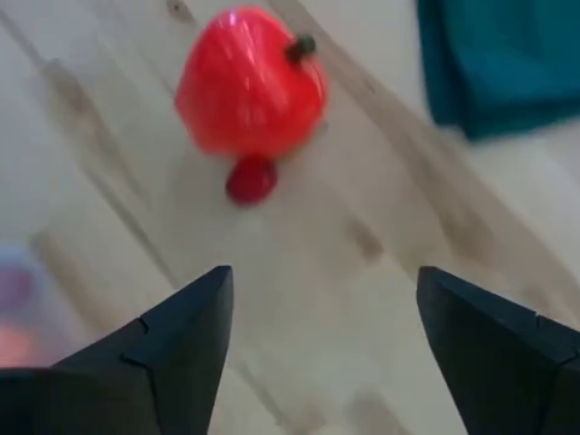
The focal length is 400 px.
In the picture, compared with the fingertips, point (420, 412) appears lower.
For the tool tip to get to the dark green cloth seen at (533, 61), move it 9.2 cm right, 6.0 cm up and 8.9 cm forward.
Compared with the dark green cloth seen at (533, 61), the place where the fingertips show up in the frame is lower.
